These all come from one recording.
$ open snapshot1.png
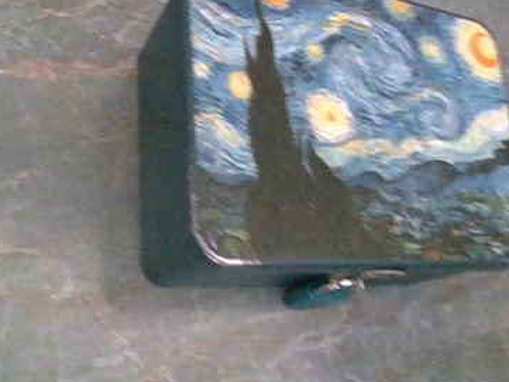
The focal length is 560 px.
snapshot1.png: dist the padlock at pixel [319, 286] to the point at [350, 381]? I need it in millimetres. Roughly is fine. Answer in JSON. {"result_mm": 64}
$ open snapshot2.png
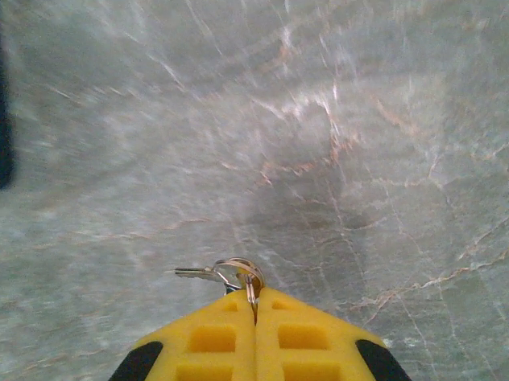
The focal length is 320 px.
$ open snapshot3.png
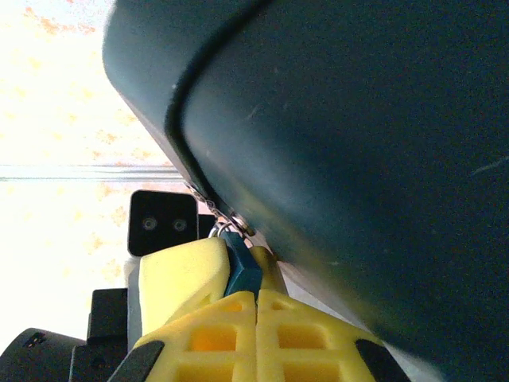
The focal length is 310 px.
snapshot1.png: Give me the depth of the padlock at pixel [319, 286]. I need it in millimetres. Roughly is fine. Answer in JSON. {"result_mm": 252}
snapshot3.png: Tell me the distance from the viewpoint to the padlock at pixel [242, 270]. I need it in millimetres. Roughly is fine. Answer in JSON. {"result_mm": 98}
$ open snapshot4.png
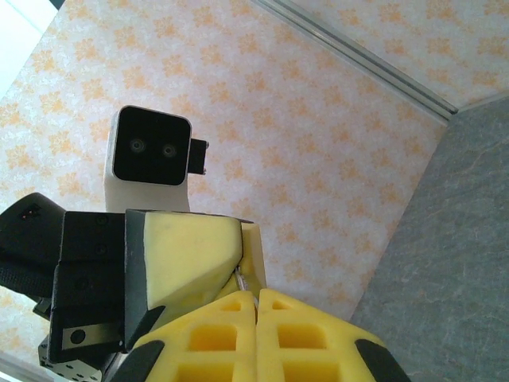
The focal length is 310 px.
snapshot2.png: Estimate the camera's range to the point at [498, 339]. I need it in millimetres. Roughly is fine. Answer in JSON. {"result_mm": 128}
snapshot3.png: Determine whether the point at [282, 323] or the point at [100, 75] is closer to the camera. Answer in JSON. {"result": "point at [282, 323]"}
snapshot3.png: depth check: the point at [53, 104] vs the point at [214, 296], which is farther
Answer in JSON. {"result": "point at [53, 104]"}
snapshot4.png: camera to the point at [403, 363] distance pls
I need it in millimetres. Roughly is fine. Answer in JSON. {"result_mm": 517}
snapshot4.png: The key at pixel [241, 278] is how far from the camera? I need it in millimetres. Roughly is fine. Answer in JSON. {"result_mm": 106}
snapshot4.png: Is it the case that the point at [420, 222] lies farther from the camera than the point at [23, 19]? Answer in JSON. {"result": false}
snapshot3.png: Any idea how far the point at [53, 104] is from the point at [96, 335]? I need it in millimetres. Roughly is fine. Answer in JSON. {"result_mm": 639}
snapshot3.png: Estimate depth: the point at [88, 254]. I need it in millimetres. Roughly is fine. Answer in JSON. {"result_mm": 762}
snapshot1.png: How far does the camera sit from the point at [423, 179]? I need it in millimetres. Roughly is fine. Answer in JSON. {"result_mm": 240}
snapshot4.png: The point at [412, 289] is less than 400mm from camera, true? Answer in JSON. {"result": false}
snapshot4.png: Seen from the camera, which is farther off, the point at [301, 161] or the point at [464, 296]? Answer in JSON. {"result": "point at [301, 161]"}
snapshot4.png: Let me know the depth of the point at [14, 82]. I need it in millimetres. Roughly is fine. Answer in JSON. {"result_mm": 682}
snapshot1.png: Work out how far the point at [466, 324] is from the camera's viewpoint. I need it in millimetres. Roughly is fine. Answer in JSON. {"result_mm": 327}
